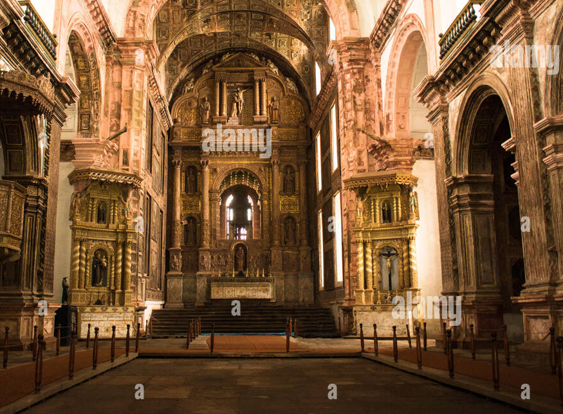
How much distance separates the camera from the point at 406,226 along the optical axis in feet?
68.2

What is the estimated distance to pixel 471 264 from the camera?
14586mm

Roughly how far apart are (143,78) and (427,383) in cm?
1684

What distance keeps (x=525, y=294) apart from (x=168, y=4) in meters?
21.6

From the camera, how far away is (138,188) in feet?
72.3

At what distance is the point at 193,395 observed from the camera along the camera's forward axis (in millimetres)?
8064

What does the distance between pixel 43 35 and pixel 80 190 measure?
7.30 m

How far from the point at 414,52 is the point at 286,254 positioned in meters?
15.3

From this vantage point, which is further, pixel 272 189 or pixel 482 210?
pixel 272 189

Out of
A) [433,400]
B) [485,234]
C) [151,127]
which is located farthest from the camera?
[151,127]

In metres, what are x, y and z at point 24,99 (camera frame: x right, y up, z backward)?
(-4.73, 1.97, -11.07)

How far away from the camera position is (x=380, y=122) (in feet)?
72.9

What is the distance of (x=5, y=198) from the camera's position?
10.3m

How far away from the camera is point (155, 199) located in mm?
28401

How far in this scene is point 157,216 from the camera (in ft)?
96.4

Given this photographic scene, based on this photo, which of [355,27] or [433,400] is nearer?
[433,400]

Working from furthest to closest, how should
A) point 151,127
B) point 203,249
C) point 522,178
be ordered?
1. point 203,249
2. point 151,127
3. point 522,178

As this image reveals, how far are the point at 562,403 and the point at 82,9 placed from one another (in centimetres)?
1646

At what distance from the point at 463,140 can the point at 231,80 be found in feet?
69.7

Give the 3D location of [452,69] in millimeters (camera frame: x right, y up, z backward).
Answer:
(4001, 3222, -14768)

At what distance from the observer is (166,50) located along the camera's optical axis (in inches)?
1150

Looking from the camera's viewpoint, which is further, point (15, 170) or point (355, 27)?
point (355, 27)

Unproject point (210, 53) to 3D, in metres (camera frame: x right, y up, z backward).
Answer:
(-3.91, 8.42, -33.50)
